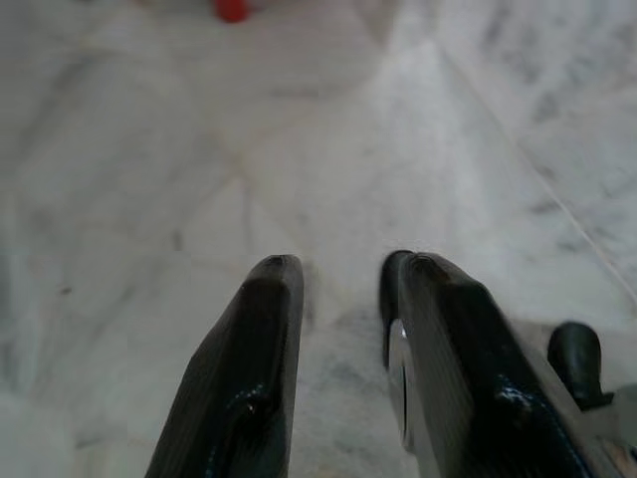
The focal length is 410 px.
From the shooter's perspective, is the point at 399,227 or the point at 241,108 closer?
the point at 399,227

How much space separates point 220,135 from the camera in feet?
2.652

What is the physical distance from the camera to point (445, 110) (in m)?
0.687

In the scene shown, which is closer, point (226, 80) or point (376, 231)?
point (376, 231)

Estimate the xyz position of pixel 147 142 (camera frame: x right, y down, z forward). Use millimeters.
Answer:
(-360, -199, 831)

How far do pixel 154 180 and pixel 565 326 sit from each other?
788 mm

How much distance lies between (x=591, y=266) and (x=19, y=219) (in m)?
1.085

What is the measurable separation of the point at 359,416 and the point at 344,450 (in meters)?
0.057

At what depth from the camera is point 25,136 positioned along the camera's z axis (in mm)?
859

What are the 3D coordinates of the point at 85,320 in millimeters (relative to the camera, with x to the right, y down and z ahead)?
(-472, 161, 800)

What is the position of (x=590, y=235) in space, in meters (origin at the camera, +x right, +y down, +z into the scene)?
(0.421, -0.006, 0.628)

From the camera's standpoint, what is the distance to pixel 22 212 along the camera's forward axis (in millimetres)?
848

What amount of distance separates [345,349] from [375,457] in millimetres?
173

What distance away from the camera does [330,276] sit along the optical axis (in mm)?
679

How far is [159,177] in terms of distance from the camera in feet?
2.692

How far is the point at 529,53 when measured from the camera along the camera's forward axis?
67.7 cm

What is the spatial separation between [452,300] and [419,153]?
64.9 cm

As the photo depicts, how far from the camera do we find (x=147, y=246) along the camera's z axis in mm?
806

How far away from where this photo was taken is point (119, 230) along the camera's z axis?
2.695 ft

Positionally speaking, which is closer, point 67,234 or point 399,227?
point 399,227

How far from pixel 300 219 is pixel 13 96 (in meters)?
0.701
